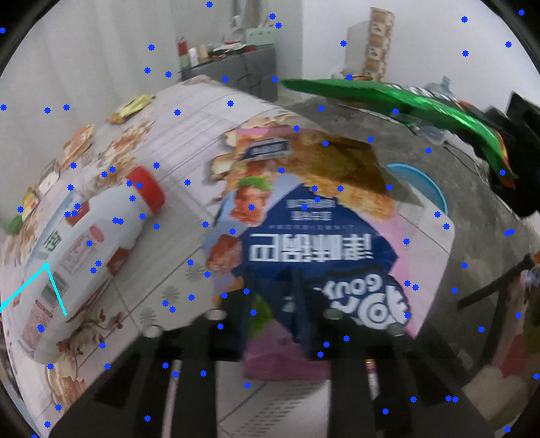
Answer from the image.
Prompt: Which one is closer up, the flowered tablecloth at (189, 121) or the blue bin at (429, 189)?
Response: the flowered tablecloth

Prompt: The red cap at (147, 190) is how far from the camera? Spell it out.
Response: one hundred thirty-two millimetres

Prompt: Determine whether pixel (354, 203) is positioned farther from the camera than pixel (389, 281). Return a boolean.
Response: true

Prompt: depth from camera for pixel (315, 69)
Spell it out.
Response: one thousand ninety-six millimetres

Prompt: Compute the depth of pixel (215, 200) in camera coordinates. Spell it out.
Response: one hundred sixty-seven millimetres

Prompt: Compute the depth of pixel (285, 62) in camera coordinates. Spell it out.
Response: one thousand twenty-five millimetres

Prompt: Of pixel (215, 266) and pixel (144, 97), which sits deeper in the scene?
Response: pixel (144, 97)

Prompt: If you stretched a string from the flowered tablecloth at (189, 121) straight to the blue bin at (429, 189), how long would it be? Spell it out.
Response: six hundred eighty-six millimetres

